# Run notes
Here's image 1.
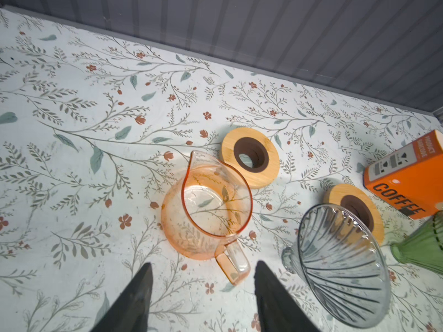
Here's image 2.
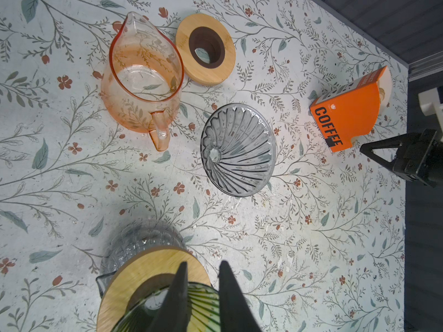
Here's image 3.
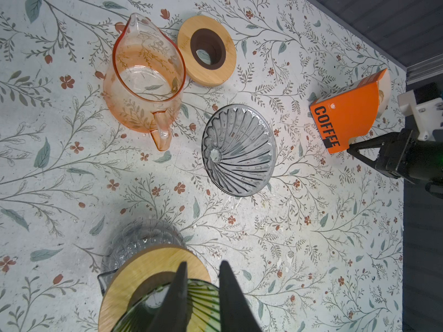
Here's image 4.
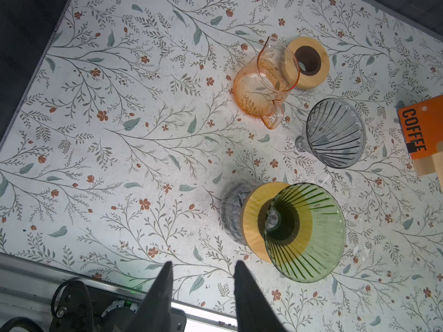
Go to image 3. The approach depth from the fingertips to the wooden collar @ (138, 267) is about 5 cm.
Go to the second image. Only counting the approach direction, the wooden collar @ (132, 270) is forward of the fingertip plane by 4 cm.
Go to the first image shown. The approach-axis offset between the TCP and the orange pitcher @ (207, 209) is 15 cm.
